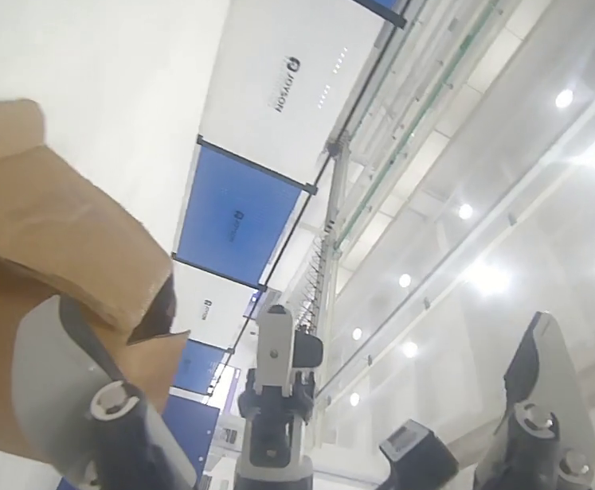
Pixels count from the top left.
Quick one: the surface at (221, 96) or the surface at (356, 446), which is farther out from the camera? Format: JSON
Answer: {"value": "surface at (356, 446)"}
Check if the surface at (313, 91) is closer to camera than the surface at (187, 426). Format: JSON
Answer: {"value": false}
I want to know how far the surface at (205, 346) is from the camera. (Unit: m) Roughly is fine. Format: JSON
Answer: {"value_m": 5.2}
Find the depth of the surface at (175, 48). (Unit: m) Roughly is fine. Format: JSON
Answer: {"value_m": 0.4}
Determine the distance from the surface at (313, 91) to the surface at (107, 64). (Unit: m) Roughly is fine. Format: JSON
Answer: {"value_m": 3.1}
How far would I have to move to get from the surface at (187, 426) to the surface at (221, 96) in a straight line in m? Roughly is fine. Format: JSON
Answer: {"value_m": 3.1}
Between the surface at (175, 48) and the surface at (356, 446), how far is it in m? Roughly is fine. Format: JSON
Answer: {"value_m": 8.5}
